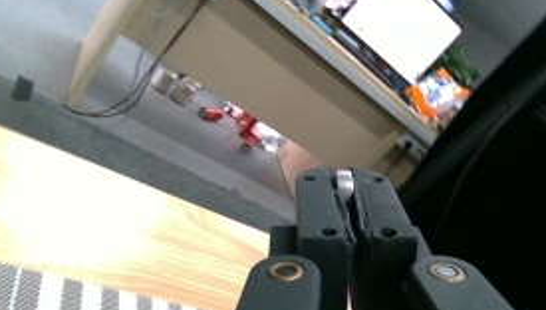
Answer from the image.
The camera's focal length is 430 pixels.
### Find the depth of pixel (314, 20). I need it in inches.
65.4 in

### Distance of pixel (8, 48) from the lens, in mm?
1662 mm

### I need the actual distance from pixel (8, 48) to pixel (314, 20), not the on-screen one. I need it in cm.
113.1 cm

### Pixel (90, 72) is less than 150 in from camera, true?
yep

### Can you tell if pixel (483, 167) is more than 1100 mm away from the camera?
yep

